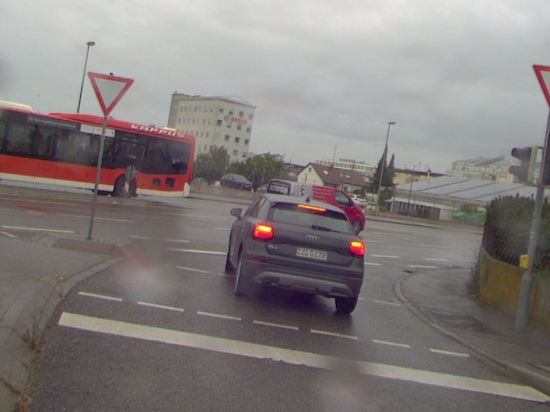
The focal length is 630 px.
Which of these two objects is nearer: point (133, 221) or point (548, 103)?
point (548, 103)

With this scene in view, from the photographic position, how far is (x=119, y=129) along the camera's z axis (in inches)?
1024

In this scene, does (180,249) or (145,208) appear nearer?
(180,249)

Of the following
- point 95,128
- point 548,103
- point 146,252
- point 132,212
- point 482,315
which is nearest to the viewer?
point 548,103

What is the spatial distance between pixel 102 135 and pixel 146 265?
54.0 ft

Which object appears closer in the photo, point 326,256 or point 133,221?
point 326,256

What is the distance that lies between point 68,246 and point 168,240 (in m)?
4.22

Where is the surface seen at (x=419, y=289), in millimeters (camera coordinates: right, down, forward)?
(3045, 1700, 13604)

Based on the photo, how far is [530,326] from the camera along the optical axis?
1060 cm

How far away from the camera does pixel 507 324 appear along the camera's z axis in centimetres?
1077

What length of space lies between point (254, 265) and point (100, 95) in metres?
4.66

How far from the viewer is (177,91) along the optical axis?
11.4 m

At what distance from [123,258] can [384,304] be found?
4587 mm

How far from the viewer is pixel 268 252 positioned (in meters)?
8.60

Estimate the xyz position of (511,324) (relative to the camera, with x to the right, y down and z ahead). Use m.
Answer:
(3.91, 1.88, 10.66)

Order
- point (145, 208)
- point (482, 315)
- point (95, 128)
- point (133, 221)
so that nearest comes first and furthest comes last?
point (482, 315)
point (133, 221)
point (145, 208)
point (95, 128)

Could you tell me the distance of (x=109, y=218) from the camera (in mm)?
18286

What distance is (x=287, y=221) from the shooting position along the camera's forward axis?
28.4 ft

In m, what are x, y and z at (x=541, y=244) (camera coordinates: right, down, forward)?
(4.49, 0.60, 10.78)

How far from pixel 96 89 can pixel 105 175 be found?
1523 cm

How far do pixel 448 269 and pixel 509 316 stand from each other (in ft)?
28.6

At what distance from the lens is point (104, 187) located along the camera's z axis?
84.7ft

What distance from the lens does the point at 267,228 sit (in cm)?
868
